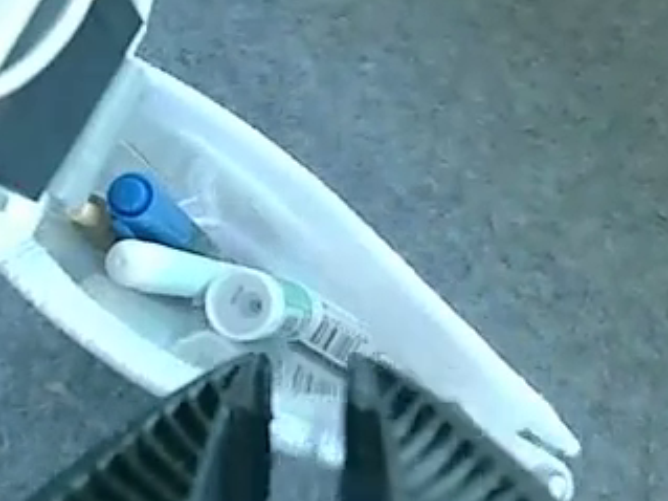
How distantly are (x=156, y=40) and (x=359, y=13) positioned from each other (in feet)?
0.345

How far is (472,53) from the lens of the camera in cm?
47.0

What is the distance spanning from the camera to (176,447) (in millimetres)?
108

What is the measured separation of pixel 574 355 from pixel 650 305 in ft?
0.161

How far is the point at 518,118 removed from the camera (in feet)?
1.483

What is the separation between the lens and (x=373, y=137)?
1.390ft

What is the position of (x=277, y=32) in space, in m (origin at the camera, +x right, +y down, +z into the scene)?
(-0.027, -0.104, 0.445)

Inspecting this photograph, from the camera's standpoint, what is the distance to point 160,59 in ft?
1.371

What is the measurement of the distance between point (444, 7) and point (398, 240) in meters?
0.154

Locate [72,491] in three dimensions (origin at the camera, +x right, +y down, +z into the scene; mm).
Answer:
(-27, 25, 99)

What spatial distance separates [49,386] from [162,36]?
17.6 centimetres

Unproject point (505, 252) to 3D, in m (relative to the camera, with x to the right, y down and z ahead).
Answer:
(0.074, 0.001, 0.405)

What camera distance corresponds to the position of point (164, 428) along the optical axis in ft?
0.363

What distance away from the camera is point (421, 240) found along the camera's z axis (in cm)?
39.8

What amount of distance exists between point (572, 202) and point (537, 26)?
0.379 feet

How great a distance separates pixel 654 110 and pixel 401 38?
135 mm

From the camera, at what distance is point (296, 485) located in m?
0.327

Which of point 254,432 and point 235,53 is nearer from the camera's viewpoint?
point 254,432

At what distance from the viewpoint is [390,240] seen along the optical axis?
1.292 feet

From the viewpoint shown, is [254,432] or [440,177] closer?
[254,432]
